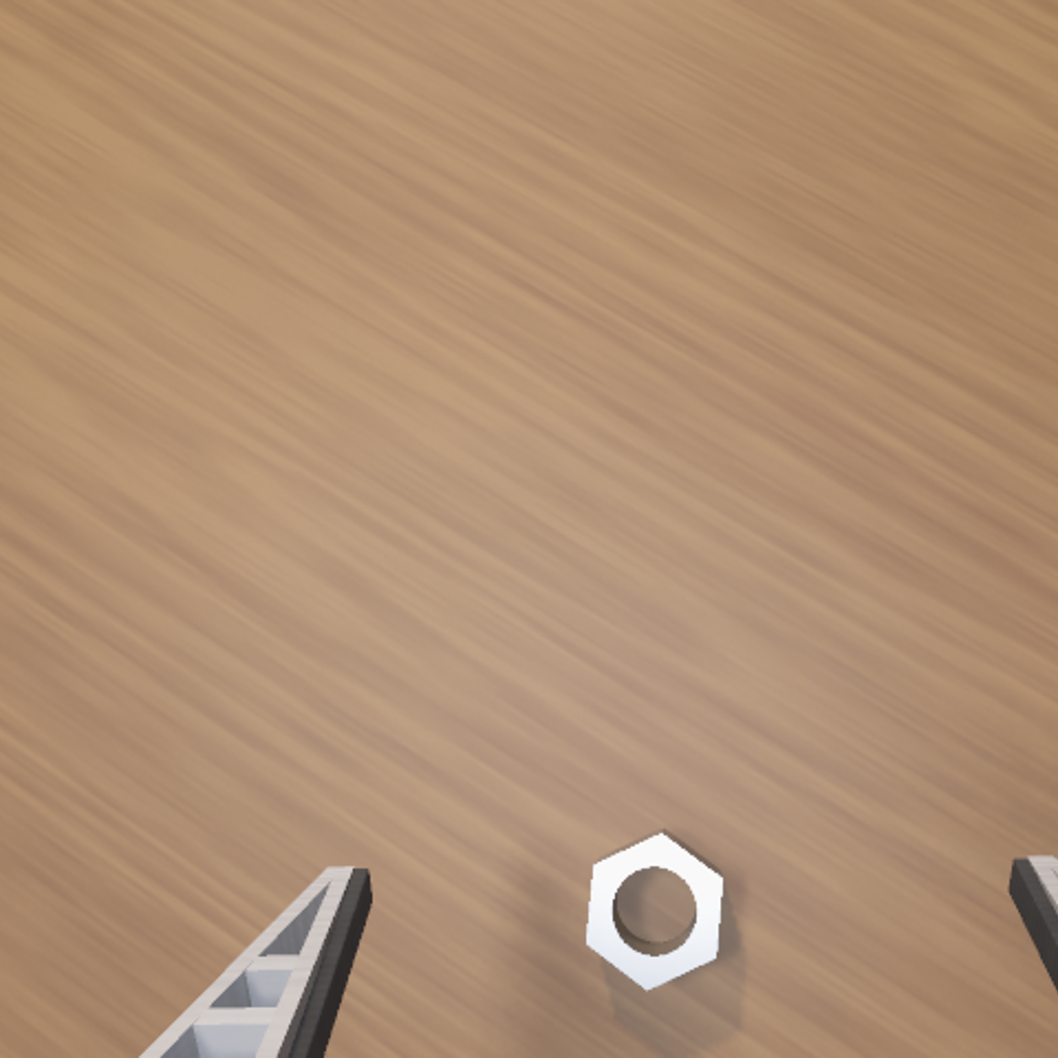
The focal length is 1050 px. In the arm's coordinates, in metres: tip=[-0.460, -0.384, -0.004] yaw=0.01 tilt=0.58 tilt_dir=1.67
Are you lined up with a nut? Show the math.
Nut: pixel (633, 948)
Going straight down, the gripper lands at: (692, 842)
Error right in the picture ≈ -0.012 m
Error up in the picture ≈ -0.019 m
Picture right, in the arm's axes = (cos(yaw), sin(yaw)) = (cos(0.01), sin(0.01)) = (1.000, 0.010)
Picture up, in the arm's axes = (-sin(yaw), cos(yaw)) = (-0.010, 1.000)
Move = error right × picture right + error up × picture up = -0.012 × (1.000, 0.010) + (-0.019) × (-0.010, 1.000) = (-0.012, -0.019) m
New position = tip + move = (-0.460, -0.384) + (-0.012, -0.019) = (-0.472, -0.403) m
Distance to move = √((-0.012)² + (-0.019)²) = 0.022 m
Lined up (within 0.02 m)? 0.022 ≥ 0.02, so no
